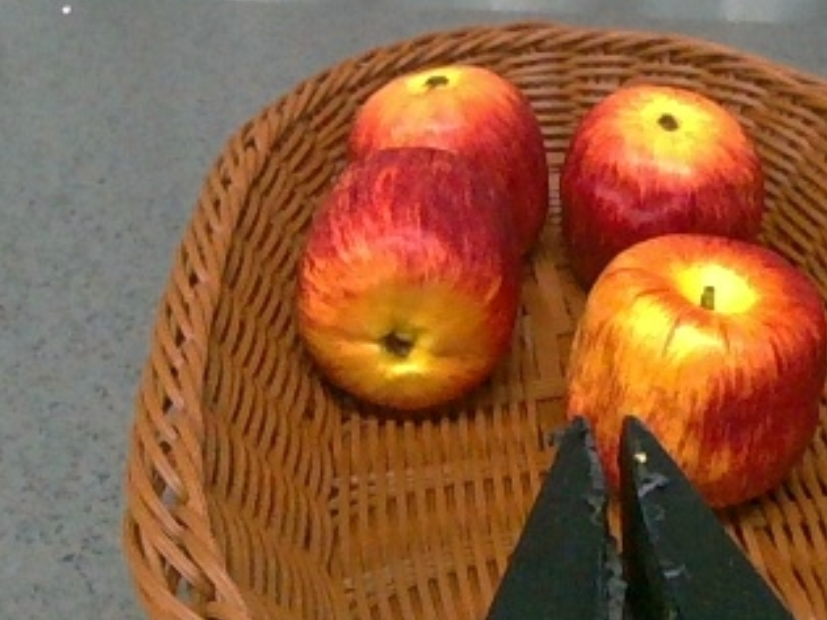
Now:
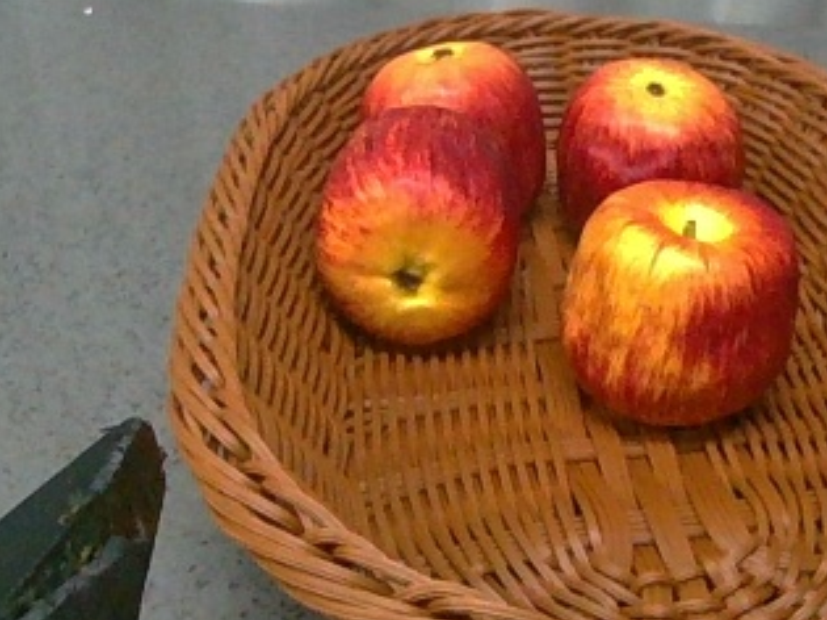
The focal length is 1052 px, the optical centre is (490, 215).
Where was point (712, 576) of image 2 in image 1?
out of view
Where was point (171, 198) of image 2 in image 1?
[149, 228]
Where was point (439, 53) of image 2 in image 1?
[433, 82]
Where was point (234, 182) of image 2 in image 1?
[207, 236]
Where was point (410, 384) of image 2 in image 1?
[401, 455]
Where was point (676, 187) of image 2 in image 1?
[692, 245]
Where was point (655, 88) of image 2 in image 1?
[667, 120]
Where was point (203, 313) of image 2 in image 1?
[167, 403]
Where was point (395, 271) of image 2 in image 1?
[383, 336]
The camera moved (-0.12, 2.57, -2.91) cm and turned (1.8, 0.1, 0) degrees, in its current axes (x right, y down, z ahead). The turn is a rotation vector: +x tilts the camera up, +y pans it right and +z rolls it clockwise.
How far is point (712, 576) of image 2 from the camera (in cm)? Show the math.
In image 1: out of view, so can't triangulate
Depth by eye ≈ 26.4 cm
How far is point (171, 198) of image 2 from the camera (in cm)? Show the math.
In image 1: (149, 228)
Lens distortion: small
With the camera's turn undone = (149, 228) rotated by (-1.8, -0.1, 0) degrees = (147, 261)
Shift in y = 261 - 198 = 63 px
Pixels from centre = 261 - 215 = 46 px
Depth = (focal length * move down - pixels from centre * move ahead) / shift = (1052 * 2.57 - 46 * (-2.91)) / 63 = (2703.64 - (-133.86)) / 63 = 2837.5 / 63 = 45.0 cm
